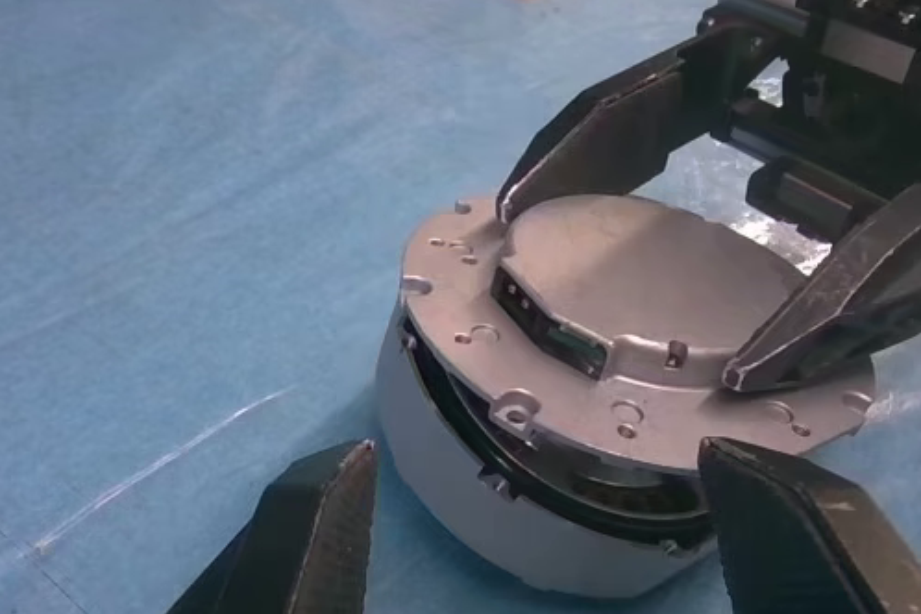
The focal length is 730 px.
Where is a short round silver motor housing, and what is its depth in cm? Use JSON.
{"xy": [563, 337], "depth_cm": 12.7}
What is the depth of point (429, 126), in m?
0.282
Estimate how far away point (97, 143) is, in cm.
24.0
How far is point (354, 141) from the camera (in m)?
0.266
